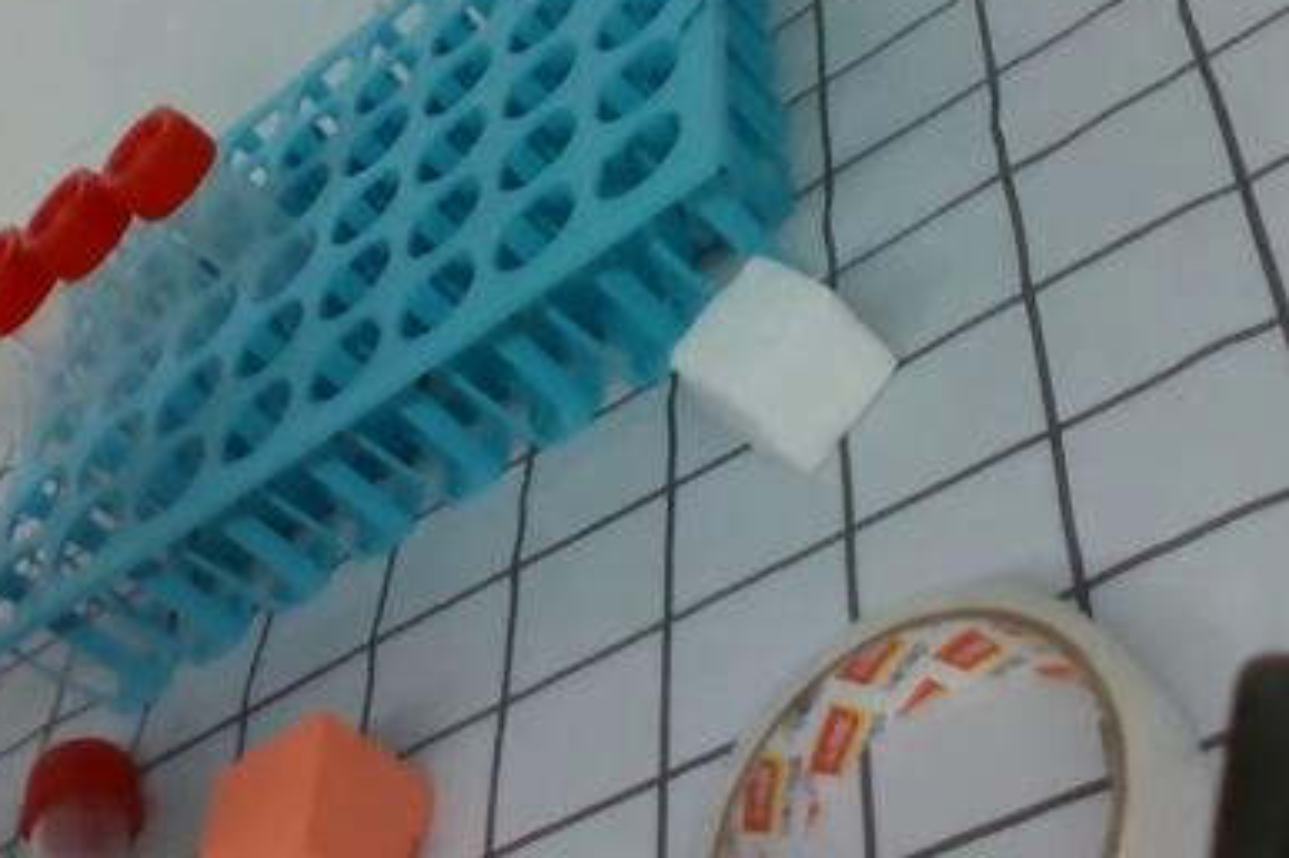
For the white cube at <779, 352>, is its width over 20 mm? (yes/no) yes
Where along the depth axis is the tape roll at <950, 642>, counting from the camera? 339 mm
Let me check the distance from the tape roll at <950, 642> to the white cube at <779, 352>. 79 mm
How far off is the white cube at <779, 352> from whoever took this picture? 401 mm
